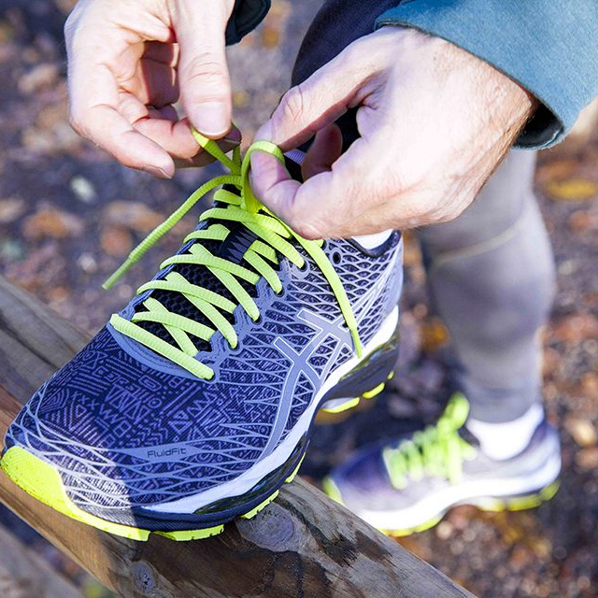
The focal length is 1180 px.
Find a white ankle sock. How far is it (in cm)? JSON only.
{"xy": [506, 434], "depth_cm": 103.1}
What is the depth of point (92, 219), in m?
1.359
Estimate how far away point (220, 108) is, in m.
0.659
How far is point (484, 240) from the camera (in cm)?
85.3
